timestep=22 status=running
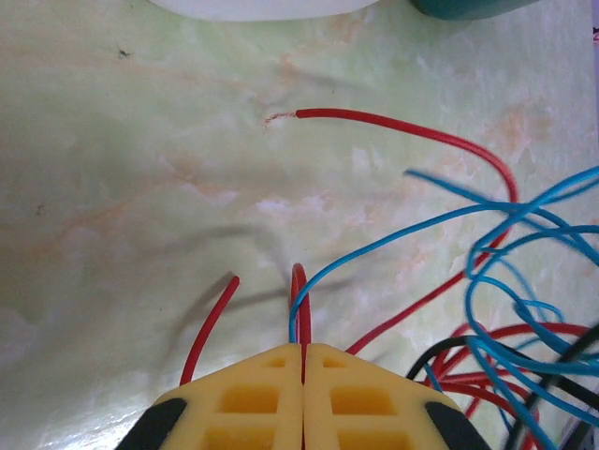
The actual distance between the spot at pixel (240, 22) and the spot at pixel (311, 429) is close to 138 millimetres.
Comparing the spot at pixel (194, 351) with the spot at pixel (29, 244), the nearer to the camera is the spot at pixel (29, 244).
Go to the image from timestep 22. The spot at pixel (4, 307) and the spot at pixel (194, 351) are 54 millimetres apart.
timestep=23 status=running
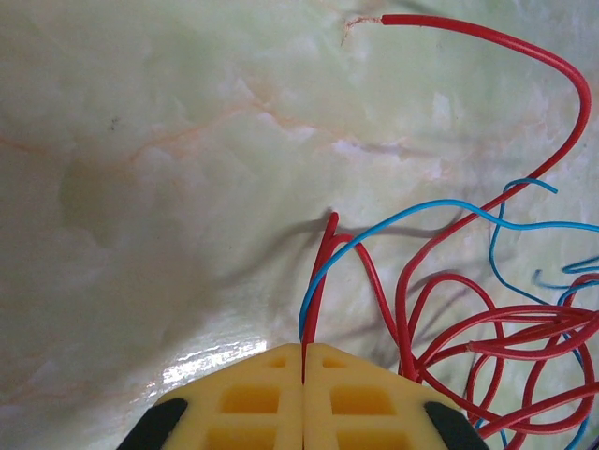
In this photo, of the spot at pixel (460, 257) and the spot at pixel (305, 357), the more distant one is the spot at pixel (460, 257).
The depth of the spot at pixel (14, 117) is 76 millimetres.
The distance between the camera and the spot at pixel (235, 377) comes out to 73 millimetres.
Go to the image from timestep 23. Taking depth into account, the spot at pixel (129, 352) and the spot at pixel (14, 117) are 60 millimetres apart.
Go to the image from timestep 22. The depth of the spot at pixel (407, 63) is 210 millimetres.
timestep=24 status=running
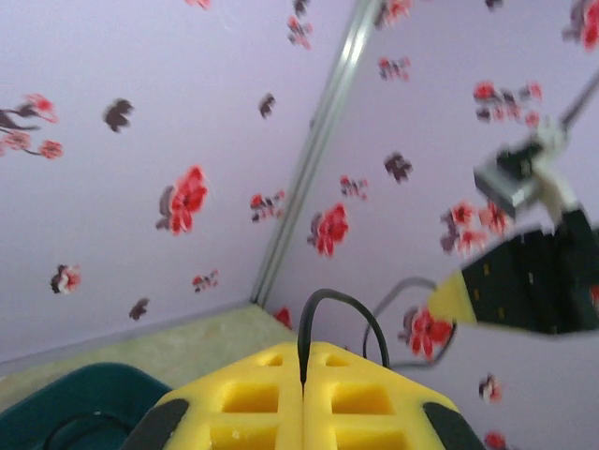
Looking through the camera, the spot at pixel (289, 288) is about 849 millimetres away.
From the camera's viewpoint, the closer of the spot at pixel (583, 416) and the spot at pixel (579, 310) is the spot at pixel (579, 310).
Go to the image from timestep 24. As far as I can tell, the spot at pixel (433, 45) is 679 millimetres from the camera.
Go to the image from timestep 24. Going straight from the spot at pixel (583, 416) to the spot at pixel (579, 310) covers 532 millimetres.
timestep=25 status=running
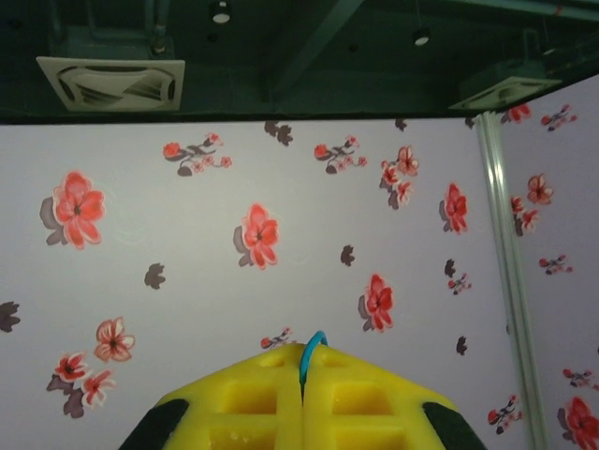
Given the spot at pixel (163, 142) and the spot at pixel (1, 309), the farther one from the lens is the spot at pixel (163, 142).
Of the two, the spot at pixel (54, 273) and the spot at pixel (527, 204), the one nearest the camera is the spot at pixel (54, 273).
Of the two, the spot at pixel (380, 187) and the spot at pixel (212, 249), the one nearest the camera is the spot at pixel (212, 249).
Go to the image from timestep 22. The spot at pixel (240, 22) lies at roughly 138 millimetres from the camera.
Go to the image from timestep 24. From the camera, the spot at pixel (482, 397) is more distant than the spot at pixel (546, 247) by 414 millimetres.
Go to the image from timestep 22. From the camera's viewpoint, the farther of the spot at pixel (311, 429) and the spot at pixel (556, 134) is the spot at pixel (556, 134).
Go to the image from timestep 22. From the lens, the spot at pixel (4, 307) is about 92 millimetres away.
